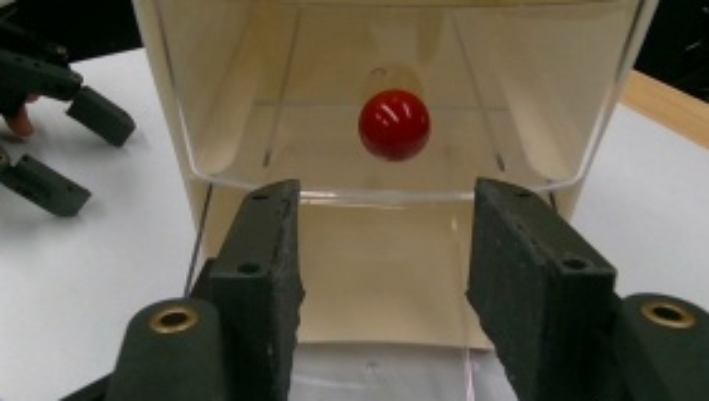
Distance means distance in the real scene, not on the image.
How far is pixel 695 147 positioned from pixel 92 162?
39.8cm

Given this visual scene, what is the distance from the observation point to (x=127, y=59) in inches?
17.79

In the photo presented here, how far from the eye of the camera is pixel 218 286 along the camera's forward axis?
2.78 inches

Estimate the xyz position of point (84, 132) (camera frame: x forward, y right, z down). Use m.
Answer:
(0.372, -0.187, -0.047)

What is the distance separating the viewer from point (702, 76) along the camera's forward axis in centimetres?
184.5

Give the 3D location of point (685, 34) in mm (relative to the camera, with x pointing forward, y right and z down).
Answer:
(1687, 1013, -512)

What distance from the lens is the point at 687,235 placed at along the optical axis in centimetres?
30.7

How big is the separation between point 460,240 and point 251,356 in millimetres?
210

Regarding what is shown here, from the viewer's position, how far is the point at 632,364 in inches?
2.56

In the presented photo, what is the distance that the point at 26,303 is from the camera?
0.26 meters

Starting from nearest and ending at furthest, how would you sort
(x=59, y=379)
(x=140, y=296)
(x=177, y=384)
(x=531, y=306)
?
(x=177, y=384) → (x=531, y=306) → (x=59, y=379) → (x=140, y=296)

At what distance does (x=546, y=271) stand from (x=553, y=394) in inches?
0.72

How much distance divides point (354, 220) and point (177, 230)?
3.97 inches

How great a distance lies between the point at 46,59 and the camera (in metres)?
0.33

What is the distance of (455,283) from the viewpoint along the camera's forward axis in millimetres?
254

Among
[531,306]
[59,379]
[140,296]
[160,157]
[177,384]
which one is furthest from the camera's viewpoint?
[160,157]

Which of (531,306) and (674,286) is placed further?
(674,286)

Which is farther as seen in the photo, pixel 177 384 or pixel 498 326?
pixel 498 326

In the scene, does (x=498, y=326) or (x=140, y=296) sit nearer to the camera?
(x=498, y=326)

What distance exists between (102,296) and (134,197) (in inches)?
2.93

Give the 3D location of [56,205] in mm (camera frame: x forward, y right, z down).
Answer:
(293, -163, 3)

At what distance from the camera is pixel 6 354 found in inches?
9.44
